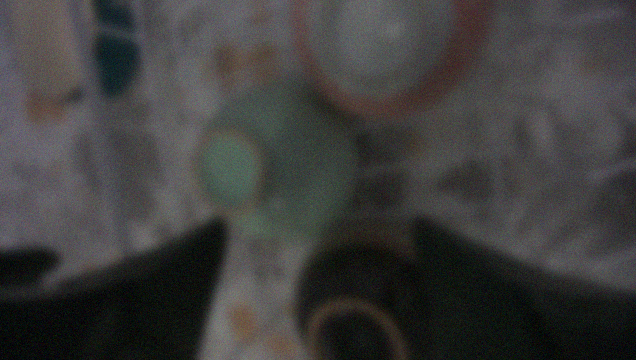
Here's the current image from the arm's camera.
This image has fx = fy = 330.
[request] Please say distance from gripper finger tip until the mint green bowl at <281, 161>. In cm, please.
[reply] 4.6 cm
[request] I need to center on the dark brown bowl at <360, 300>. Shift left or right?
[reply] right
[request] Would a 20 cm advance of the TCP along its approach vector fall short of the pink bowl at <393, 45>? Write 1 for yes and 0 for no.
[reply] 0
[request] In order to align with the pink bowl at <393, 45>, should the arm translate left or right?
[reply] right
